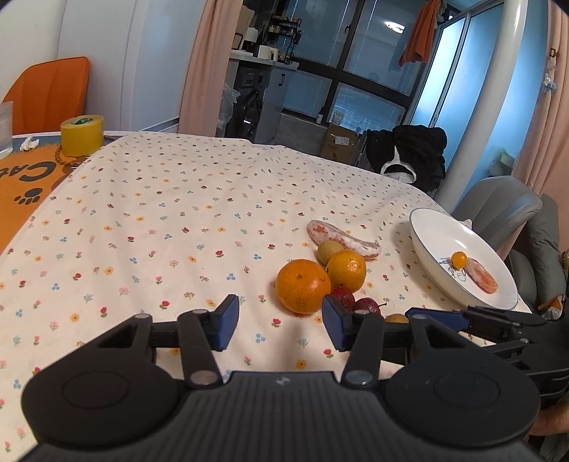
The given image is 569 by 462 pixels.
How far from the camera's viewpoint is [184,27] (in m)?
0.724

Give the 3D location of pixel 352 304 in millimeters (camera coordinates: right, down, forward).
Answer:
(57, 54, 206)

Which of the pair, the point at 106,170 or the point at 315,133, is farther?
the point at 315,133

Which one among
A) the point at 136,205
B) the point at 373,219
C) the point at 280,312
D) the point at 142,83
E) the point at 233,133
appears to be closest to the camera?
the point at 280,312

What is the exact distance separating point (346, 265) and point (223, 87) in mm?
1348

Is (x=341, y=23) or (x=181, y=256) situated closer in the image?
(x=181, y=256)

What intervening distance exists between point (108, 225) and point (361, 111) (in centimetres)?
280.6

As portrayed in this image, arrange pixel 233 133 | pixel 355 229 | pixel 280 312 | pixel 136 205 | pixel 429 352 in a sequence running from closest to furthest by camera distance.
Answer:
pixel 429 352
pixel 280 312
pixel 136 205
pixel 355 229
pixel 233 133

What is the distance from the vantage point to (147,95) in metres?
0.758

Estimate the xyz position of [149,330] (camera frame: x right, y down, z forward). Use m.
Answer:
(-0.047, 0.033, 0.082)

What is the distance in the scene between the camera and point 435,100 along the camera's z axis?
1596mm

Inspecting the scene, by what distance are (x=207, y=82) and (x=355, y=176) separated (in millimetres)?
913

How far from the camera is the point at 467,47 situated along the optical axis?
1.148 metres

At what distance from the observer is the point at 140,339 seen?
0.242 feet

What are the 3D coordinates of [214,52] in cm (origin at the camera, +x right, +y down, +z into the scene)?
(-29.9, -82.5, 93.7)

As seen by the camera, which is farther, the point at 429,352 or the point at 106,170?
the point at 106,170

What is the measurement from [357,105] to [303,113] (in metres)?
0.591

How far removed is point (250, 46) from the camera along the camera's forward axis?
1615 mm

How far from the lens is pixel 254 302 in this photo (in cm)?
20.4

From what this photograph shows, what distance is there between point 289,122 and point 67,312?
9.155ft

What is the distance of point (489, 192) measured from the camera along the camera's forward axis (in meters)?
0.967

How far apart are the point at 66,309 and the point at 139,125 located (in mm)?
880

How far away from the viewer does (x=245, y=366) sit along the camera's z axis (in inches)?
6.20
